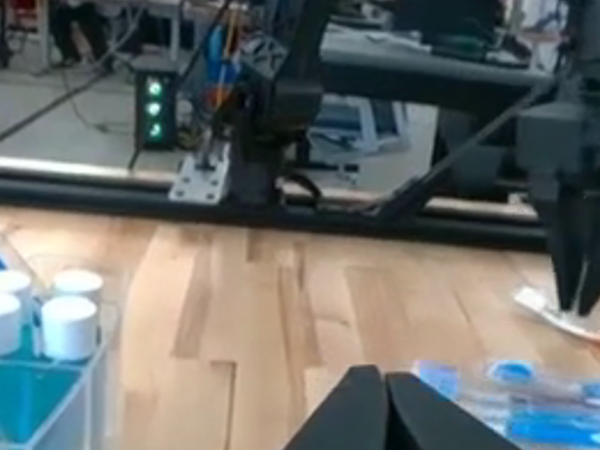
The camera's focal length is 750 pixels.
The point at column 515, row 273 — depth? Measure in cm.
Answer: About 70.9 centimetres.
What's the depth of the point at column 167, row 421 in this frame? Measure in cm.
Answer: About 42.4 centimetres.
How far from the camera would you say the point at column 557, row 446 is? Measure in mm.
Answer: About 432 millimetres.
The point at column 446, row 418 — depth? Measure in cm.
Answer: About 8.6 centimetres.
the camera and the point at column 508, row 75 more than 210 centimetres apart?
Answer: No.
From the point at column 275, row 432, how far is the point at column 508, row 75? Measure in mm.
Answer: About 822 millimetres.
